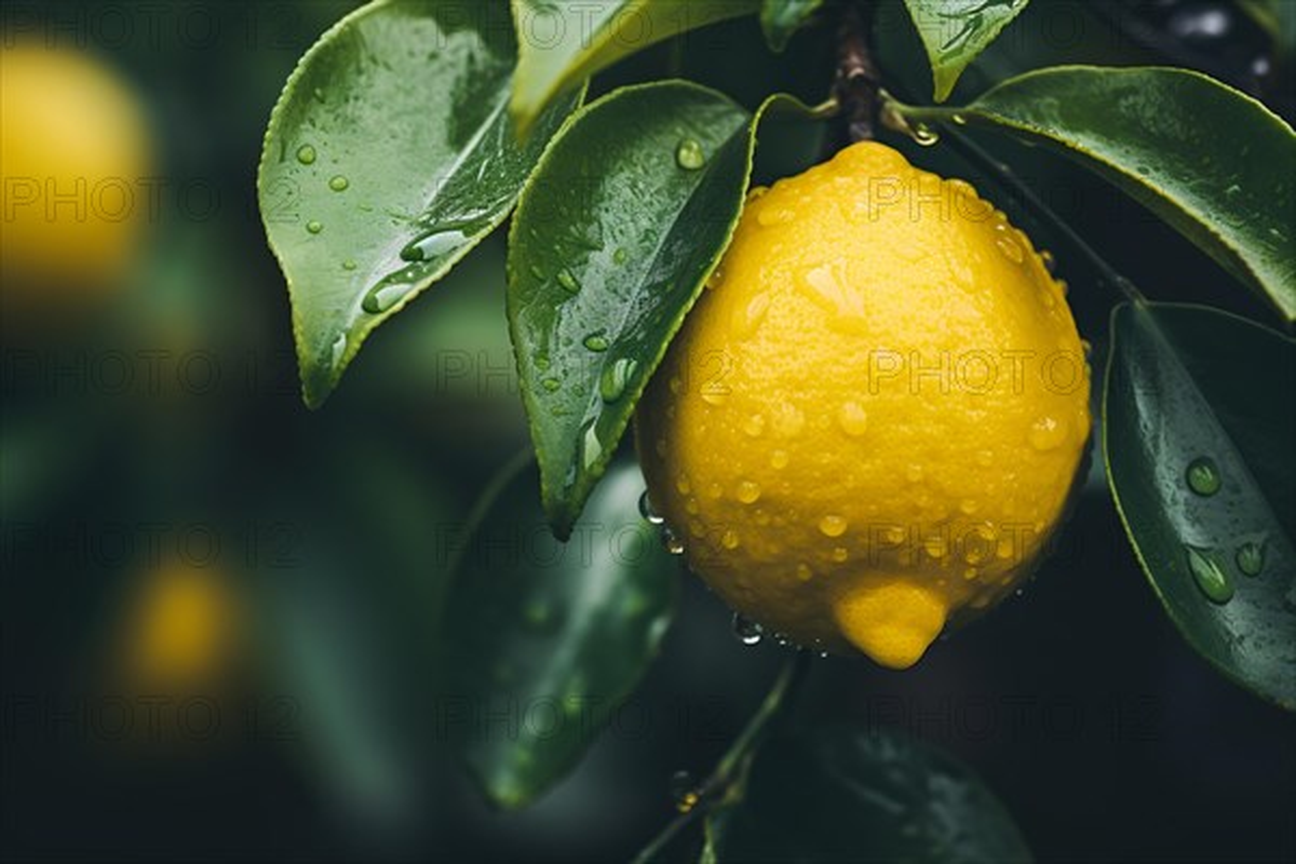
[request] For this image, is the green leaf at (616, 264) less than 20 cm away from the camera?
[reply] no
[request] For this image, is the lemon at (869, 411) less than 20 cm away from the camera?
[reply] no
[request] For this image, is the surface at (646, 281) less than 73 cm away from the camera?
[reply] yes
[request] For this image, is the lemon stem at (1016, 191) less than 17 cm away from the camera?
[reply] no
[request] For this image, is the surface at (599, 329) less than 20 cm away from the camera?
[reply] no
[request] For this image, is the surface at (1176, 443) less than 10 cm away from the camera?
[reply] no
